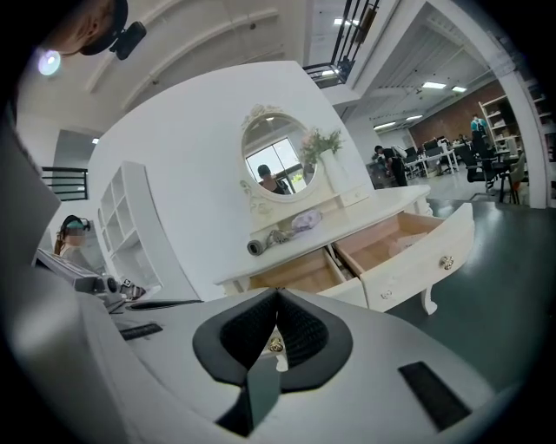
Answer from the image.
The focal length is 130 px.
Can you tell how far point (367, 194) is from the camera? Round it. 63 cm.
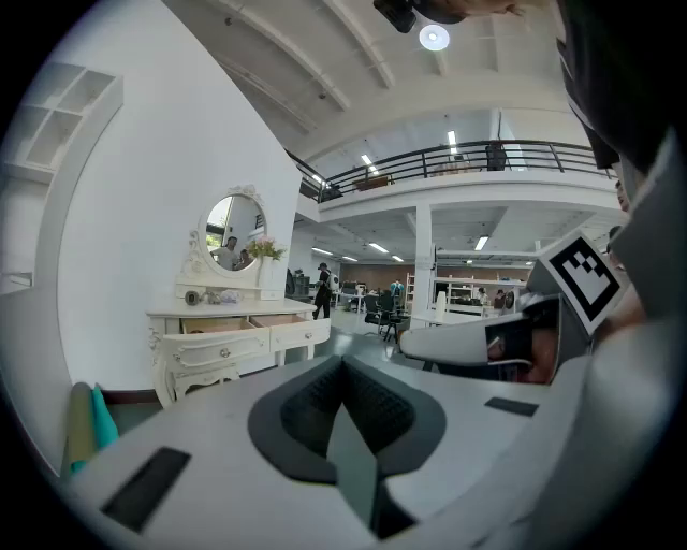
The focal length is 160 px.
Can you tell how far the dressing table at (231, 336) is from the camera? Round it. 48 cm.
